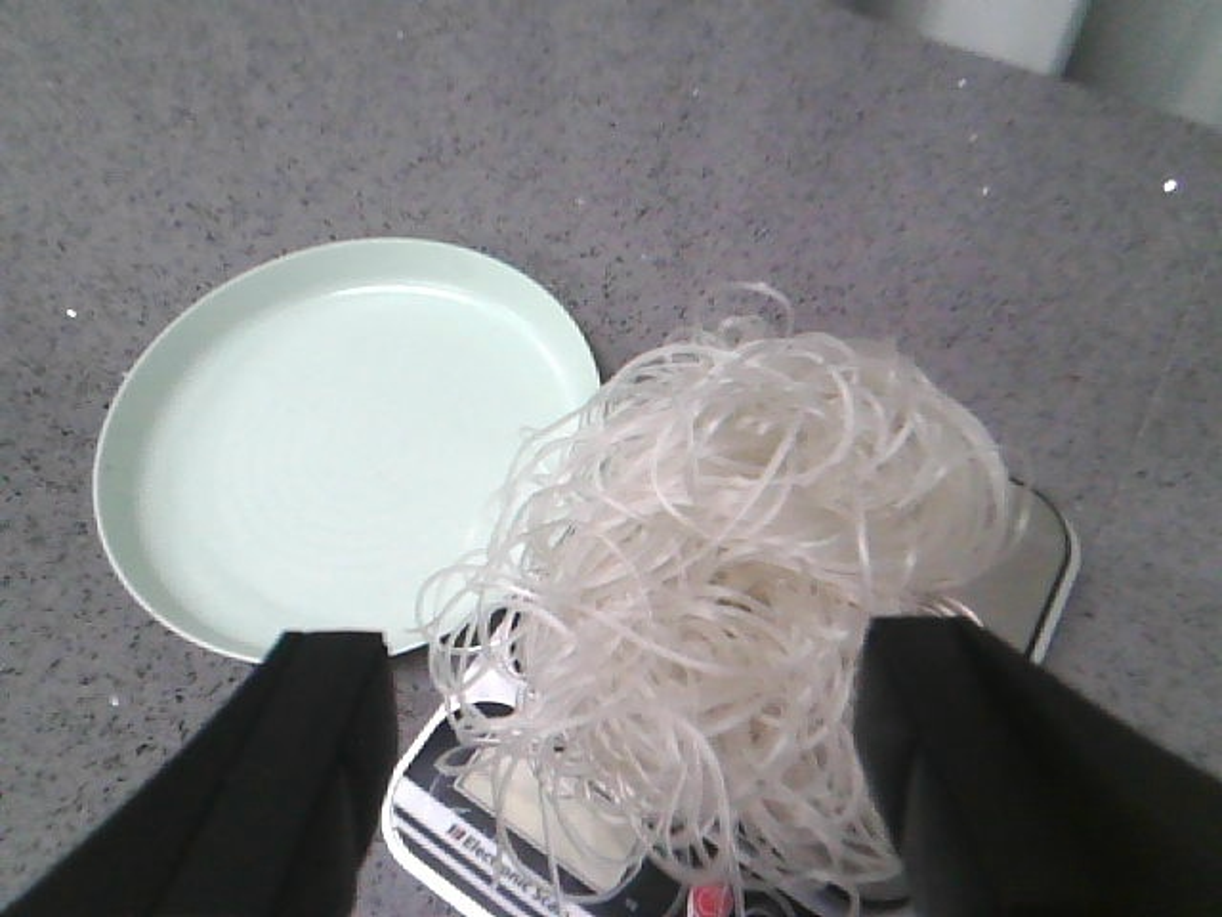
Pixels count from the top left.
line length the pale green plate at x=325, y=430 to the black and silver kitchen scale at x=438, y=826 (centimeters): 15.8
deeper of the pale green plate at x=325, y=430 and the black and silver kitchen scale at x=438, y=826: pale green plate
